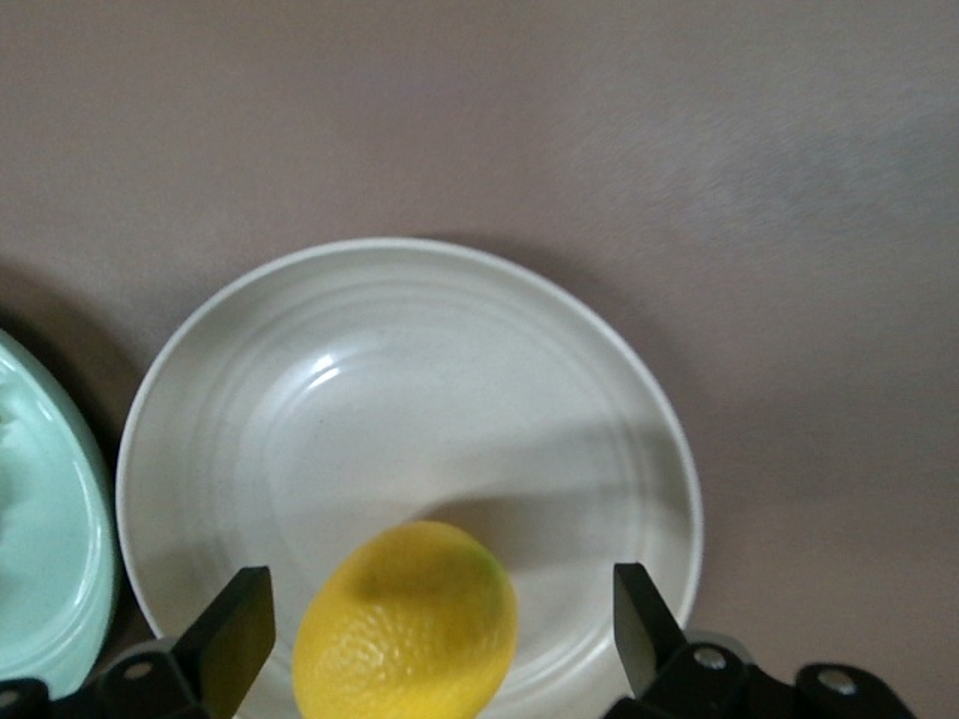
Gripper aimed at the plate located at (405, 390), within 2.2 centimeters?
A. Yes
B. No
B
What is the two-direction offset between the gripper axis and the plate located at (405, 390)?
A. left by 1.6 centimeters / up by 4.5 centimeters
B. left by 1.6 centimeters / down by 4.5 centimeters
A
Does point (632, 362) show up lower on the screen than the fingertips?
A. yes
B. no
B
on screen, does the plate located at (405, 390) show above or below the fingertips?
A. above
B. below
A
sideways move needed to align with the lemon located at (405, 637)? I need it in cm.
Left by 1.0 centimeters.
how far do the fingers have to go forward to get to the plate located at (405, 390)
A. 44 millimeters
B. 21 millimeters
A
